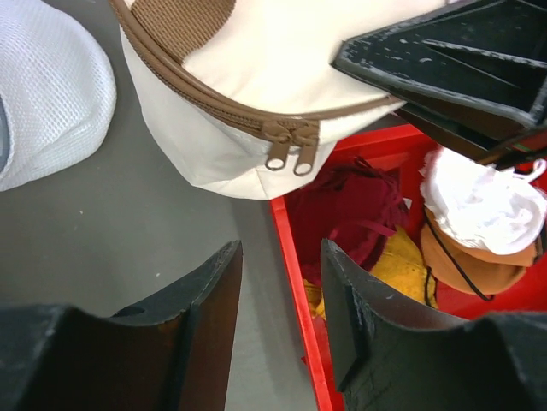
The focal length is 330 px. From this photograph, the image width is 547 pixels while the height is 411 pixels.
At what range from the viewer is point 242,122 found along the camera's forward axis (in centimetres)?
13.3

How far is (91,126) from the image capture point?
33.0 cm

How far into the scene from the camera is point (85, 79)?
31.8 centimetres

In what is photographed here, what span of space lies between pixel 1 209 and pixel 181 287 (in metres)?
0.37

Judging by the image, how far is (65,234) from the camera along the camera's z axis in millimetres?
358

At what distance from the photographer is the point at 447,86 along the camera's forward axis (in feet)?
0.45

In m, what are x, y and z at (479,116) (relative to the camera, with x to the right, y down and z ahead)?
(0.081, -0.036, 0.132)

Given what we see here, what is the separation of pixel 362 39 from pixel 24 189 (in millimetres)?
376

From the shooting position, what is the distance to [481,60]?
13.5cm

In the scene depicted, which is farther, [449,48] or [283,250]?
[283,250]

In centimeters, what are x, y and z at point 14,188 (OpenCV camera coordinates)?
(-28.0, -1.8, 35.1)

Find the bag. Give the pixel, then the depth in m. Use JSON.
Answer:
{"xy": [257, 60], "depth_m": 0.137}

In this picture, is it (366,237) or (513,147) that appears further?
(366,237)

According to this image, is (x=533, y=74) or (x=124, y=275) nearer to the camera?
(x=533, y=74)

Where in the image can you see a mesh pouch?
(43, 86)

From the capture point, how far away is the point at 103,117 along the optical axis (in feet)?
1.12

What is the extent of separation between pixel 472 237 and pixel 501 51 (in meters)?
0.27

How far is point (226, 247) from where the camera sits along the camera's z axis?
0.13m

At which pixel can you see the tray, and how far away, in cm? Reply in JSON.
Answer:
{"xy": [367, 148], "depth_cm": 37.3}

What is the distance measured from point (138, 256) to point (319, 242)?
0.20 m
